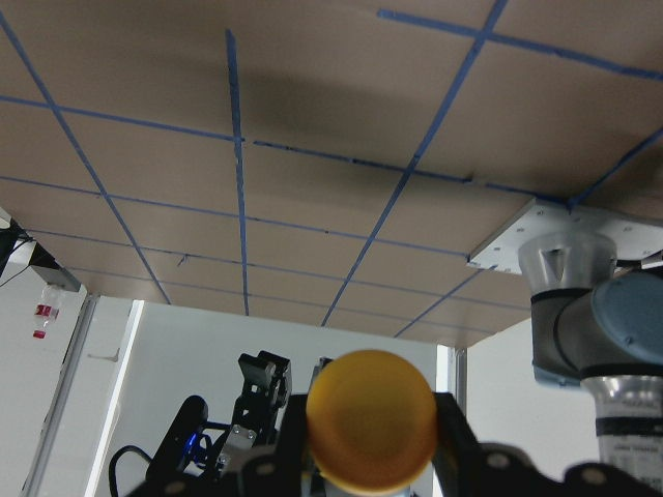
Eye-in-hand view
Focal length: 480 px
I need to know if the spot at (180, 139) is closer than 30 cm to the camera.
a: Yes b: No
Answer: b
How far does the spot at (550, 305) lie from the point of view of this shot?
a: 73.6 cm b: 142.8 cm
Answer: a
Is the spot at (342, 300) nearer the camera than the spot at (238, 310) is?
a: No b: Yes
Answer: b
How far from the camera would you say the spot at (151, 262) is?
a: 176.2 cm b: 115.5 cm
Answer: b
